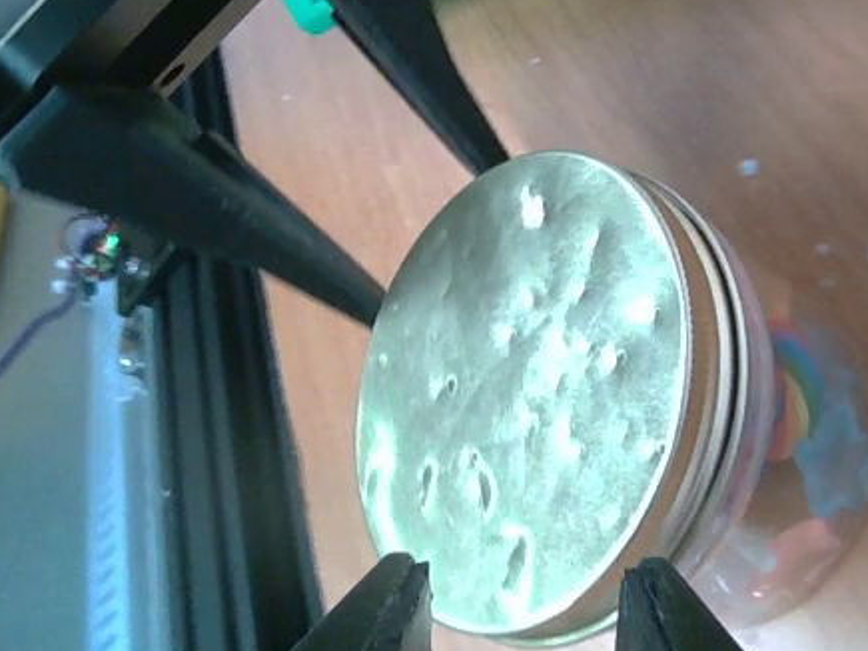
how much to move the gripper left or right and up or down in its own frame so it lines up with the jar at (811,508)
right 51 mm; down 21 mm
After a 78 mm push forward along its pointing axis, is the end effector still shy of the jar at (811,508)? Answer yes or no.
no
